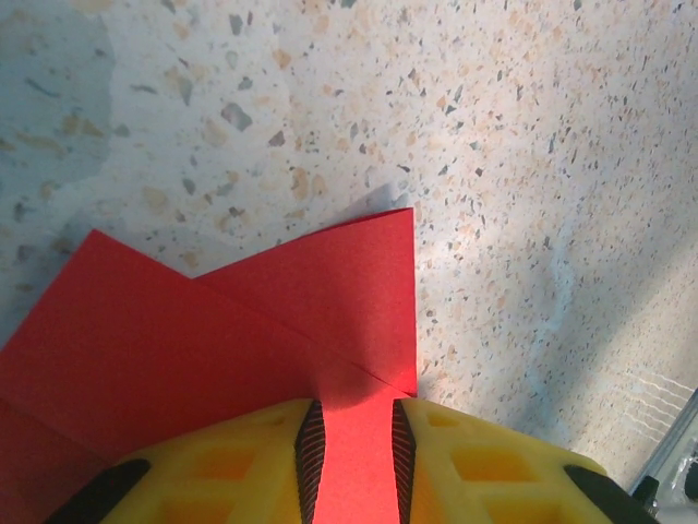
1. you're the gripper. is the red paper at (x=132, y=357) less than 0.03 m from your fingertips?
No
